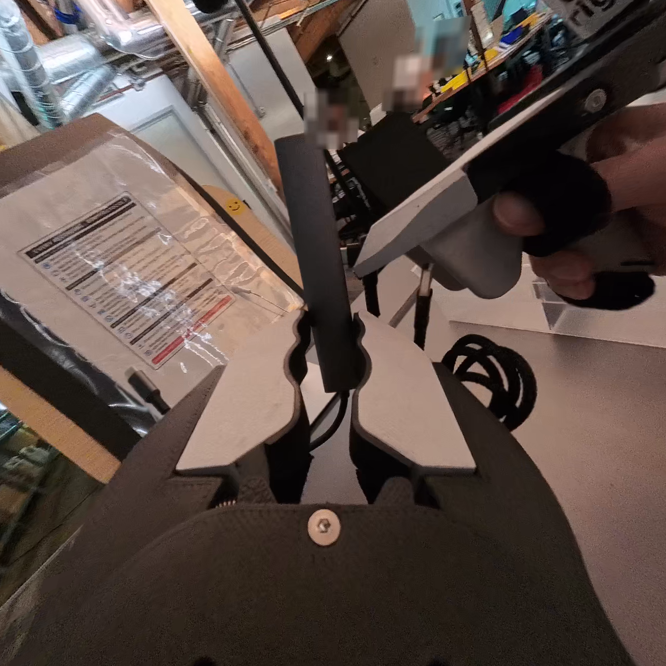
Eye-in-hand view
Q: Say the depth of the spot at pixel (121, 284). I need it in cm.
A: 32.0 centimetres
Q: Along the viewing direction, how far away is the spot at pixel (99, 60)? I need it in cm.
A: 240.6 centimetres
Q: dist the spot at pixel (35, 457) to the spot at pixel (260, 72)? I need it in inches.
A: 256.1 inches
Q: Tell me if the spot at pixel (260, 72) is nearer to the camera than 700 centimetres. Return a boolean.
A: true
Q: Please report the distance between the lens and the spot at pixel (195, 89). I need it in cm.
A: 342.0 centimetres
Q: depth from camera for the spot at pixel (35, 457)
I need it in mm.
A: 3762 millimetres
